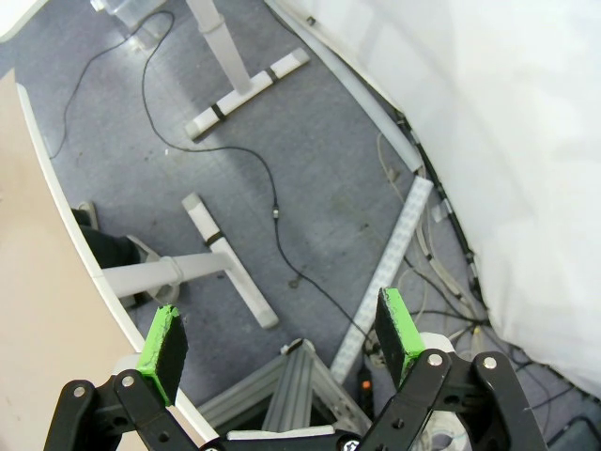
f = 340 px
**Of the spot at pixel x=152, y=65 and the spot at pixel x=442, y=270, which is a longer way from the camera?**
the spot at pixel x=152, y=65

**Please verify whether the lens is less than 200 cm from the spot at pixel x=143, y=81. Reply YES or NO.**
YES

**Hey, which is nearer the camera, the spot at pixel x=198, y=190 or the spot at pixel x=451, y=375?**
the spot at pixel x=451, y=375

**How far away from the viewer does the spot at pixel x=343, y=99 sit? Roughly is fine.**
115 cm

**Report the depth value at the spot at pixel x=247, y=334. Roughly is fine.**
114 cm

**How far is the spot at pixel x=152, y=65 from the spot at pixel x=247, y=334? Roughly is fine.**
117 cm

